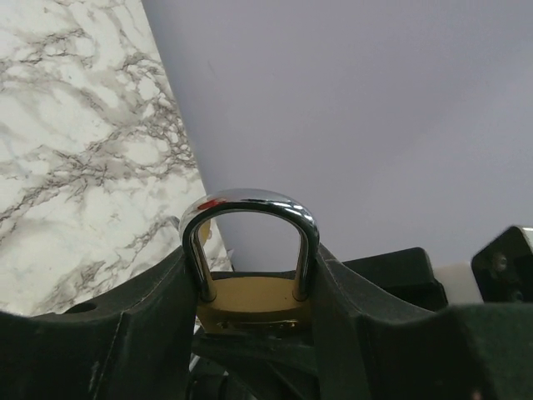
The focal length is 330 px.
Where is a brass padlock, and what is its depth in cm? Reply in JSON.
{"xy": [246, 303], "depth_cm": 14.6}
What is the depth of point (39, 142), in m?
0.383
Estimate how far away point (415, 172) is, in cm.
61.0
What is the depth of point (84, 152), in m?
0.439
